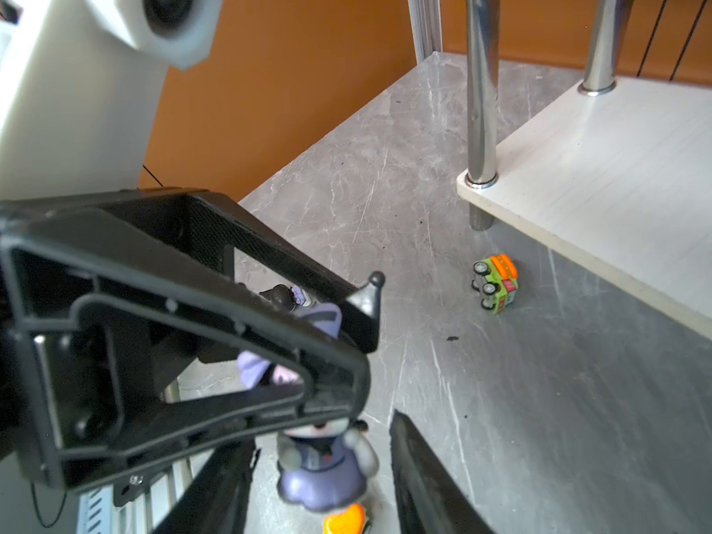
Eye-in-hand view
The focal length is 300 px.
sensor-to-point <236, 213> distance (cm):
10
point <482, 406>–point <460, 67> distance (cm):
57
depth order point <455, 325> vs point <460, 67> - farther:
point <460, 67>
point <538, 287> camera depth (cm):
31
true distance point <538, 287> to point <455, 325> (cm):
8
